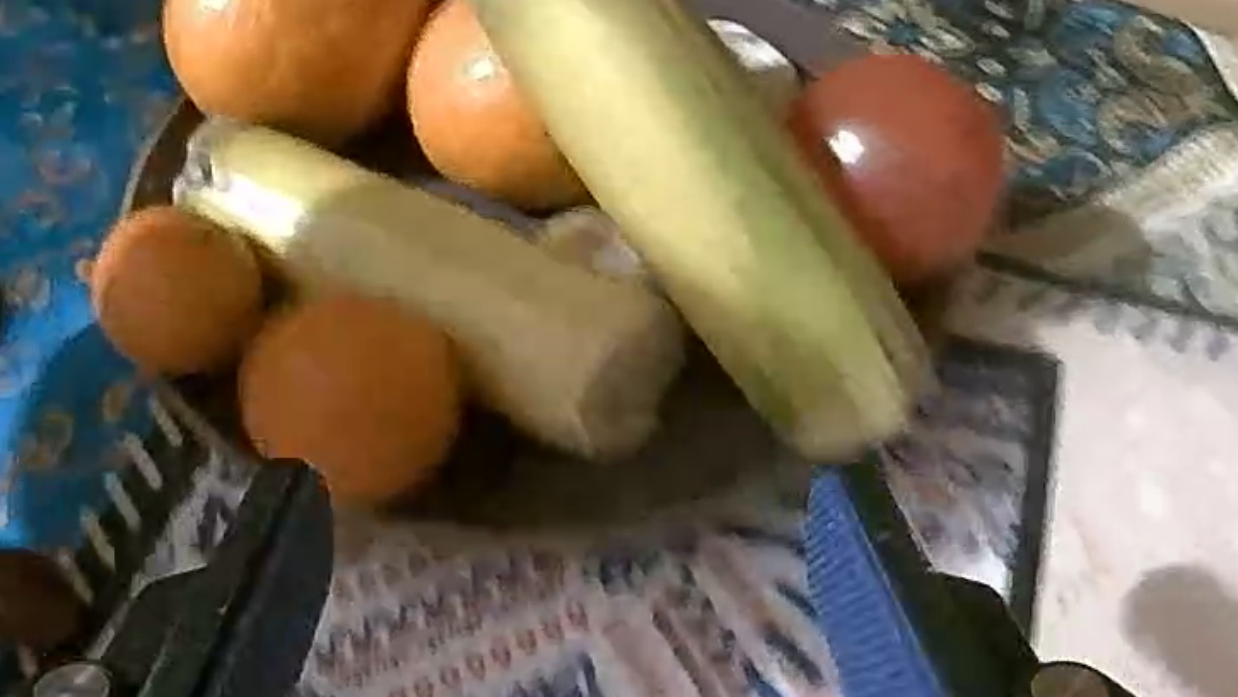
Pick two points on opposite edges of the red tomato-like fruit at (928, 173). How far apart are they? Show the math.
True size ≈ 4.5 cm
Endpoints: (848, 61), (979, 245)
Apparent size = √((979 − 848)² + (245 − 61)²) = 226 px
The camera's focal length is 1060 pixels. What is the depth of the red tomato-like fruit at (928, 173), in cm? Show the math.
Distance = focal length × true size / apparent size = 1060 × 4.5 / 226 = 21.1 cm
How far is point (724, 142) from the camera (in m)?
0.177
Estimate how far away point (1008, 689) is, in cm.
7.8
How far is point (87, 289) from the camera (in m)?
0.239
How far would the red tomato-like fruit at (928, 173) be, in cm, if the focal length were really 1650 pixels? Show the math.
Distance = focal length × true size / apparent size = 1650 × 4.5 / 226 = 32.9 cm
